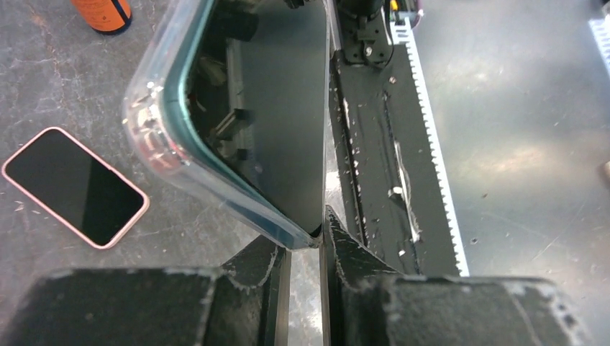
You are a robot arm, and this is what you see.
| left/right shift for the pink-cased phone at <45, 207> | 11 inches to the left. |
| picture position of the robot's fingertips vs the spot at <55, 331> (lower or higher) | Higher. |
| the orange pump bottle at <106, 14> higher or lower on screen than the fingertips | Higher. |
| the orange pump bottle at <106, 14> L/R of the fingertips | Left. |
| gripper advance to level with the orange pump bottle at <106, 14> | 12 inches. |
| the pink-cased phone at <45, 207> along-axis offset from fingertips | 4 inches. |
